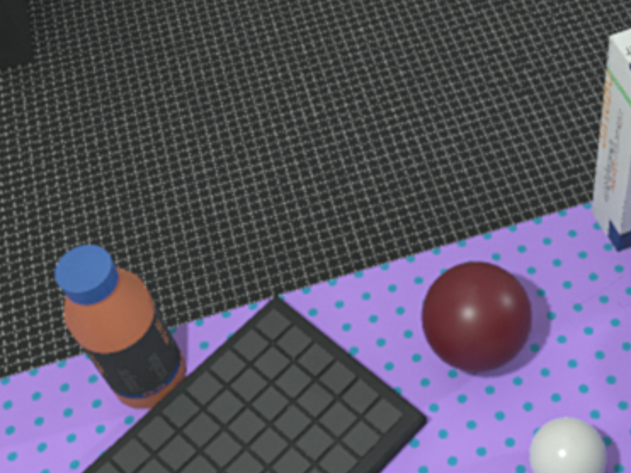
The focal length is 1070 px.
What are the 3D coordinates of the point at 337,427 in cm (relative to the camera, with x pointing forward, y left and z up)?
(62.7, -1.3, -11.2)

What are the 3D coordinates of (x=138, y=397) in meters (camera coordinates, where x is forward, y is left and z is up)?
(0.658, 0.105, -0.097)

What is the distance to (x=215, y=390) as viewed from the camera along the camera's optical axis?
65.3cm

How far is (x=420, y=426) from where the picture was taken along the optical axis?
0.630 meters

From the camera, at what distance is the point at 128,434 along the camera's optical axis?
0.649 m

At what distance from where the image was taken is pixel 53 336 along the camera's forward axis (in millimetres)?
1678

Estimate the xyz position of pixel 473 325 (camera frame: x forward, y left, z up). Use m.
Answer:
(0.602, -0.090, -0.051)

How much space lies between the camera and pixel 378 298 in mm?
691

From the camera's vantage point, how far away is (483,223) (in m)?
1.671

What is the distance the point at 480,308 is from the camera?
60.2cm

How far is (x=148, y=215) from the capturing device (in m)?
1.781

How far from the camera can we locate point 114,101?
193.7 centimetres
